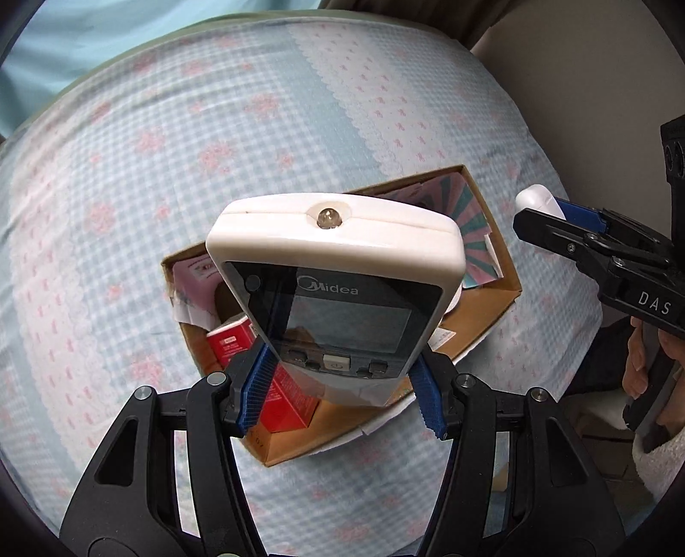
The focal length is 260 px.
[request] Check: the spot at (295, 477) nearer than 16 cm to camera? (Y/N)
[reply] N
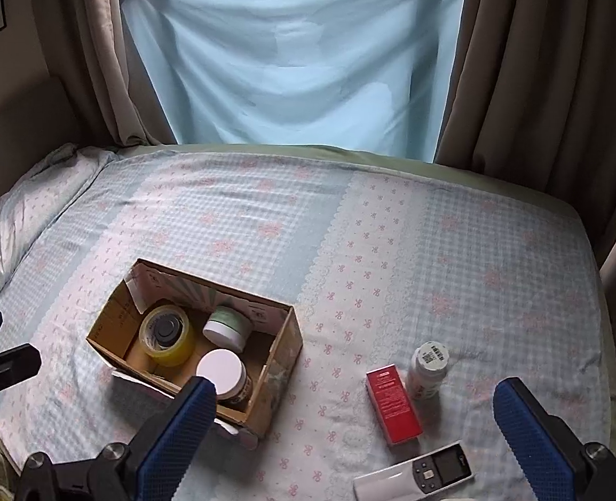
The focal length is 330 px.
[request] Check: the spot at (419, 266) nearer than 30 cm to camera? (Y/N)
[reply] N
